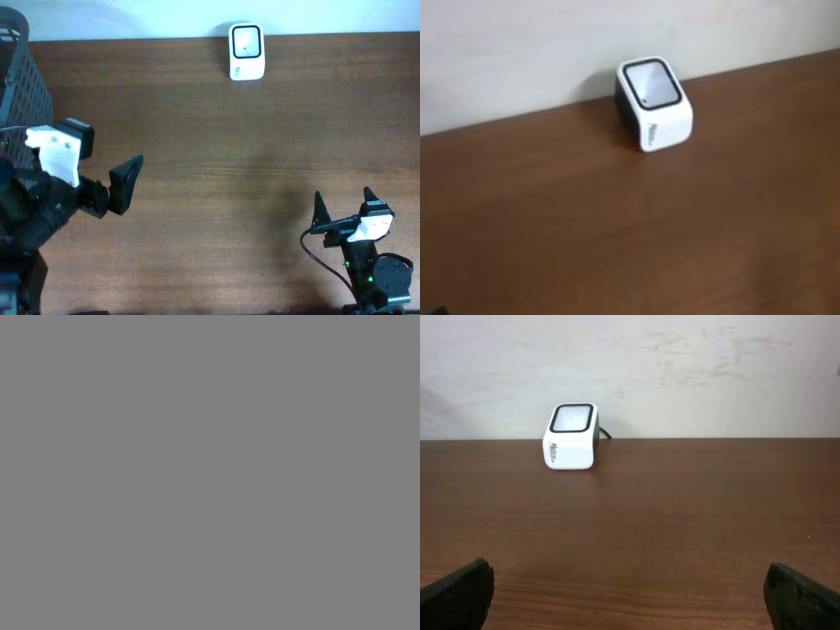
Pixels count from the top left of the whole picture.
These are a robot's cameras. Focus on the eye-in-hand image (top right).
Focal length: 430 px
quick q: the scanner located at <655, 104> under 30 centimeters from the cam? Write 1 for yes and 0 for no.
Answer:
0
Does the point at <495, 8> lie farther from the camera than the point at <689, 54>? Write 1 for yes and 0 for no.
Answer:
0
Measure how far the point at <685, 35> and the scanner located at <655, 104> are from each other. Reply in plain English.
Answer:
The point at <685, 35> and the scanner located at <655, 104> sit about 17.0 centimeters from each other.
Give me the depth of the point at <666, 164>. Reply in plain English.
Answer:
The depth at the point at <666, 164> is 63.5 centimeters.
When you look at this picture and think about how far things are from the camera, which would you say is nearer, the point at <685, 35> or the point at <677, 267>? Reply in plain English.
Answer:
Measured from the camera, the closer of the point at <685, 35> and the point at <677, 267> is the point at <677, 267>.
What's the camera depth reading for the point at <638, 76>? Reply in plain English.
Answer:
Seen from the camera, the point at <638, 76> lies at a depth of 63.7 centimeters.
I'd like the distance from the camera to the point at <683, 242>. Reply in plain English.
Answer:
The distance from the camera to the point at <683, 242> is 54.2 centimeters.
